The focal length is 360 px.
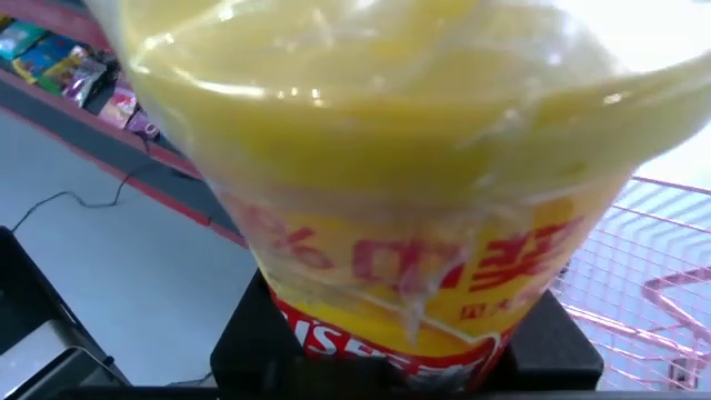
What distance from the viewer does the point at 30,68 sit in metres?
1.116

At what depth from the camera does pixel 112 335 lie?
125.1 cm

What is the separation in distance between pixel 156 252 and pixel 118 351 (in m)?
0.343

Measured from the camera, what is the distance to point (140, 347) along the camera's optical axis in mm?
1214

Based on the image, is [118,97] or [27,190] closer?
[118,97]

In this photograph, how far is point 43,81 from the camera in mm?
1096

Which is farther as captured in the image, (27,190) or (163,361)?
(27,190)

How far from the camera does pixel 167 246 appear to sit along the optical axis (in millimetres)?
1348

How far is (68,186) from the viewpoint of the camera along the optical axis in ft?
5.093

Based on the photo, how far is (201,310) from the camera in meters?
1.224

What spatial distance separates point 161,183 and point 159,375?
0.658 metres

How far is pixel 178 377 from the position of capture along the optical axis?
45.03 inches

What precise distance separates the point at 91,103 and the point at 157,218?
0.498 metres

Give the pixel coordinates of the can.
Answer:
(389,167)

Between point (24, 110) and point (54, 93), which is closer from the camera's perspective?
point (54, 93)

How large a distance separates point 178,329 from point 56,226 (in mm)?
756

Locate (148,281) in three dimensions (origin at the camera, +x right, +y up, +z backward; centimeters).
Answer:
(-73.8, -29.1, -130.9)

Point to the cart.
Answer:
[656, 289]

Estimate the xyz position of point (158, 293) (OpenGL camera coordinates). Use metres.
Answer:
(-0.687, -0.328, -1.281)
